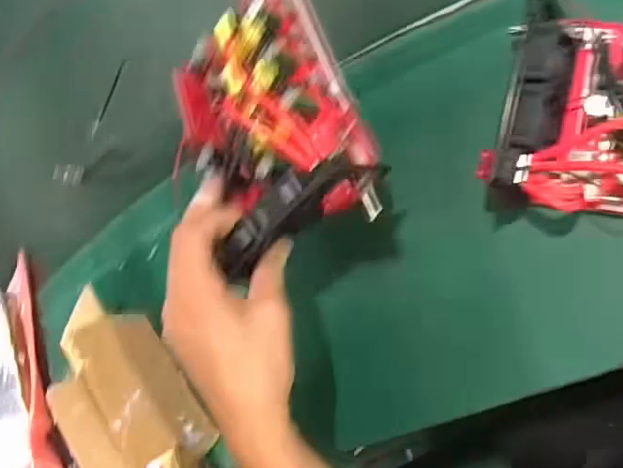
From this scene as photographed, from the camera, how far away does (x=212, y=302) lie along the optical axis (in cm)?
32.4

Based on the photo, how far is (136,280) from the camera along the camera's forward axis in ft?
1.808

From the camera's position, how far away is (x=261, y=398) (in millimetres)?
312

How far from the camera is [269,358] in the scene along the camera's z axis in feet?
1.055

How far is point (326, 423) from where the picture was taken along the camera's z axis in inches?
16.84

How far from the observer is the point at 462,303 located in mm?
367

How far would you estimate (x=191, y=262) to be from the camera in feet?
1.086

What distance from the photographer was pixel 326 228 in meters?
0.439
